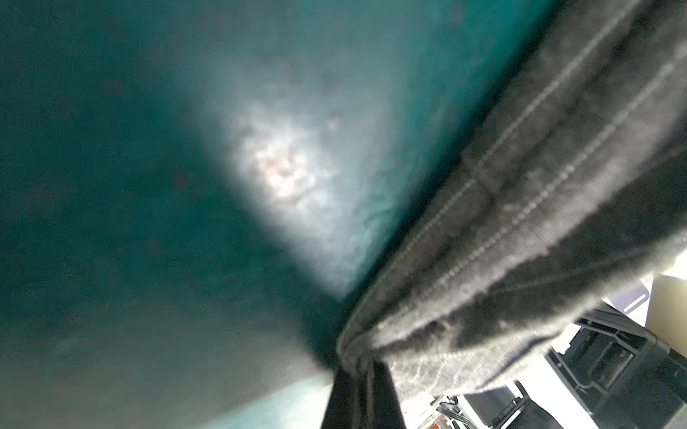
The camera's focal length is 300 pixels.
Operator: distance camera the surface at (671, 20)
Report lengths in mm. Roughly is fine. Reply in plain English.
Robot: Looking through the camera, the surface at (671, 20) is about 38 millimetres away.
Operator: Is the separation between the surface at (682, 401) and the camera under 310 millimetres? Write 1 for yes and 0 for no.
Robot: 1
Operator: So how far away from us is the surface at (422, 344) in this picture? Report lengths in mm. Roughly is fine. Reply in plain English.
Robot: The range from the camera to the surface at (422, 344) is 87 millimetres.
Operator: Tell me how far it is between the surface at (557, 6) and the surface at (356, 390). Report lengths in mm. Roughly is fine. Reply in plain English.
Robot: The segment joining the surface at (557, 6) and the surface at (356, 390) has a length of 84 millimetres.
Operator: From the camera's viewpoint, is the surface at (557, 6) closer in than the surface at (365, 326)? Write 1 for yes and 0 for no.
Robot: 1
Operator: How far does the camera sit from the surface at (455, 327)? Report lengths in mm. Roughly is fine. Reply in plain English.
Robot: The range from the camera to the surface at (455, 327) is 87 millimetres.
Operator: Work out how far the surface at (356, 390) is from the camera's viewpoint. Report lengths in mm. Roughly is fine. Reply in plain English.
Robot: The depth at the surface at (356, 390) is 78 millimetres.
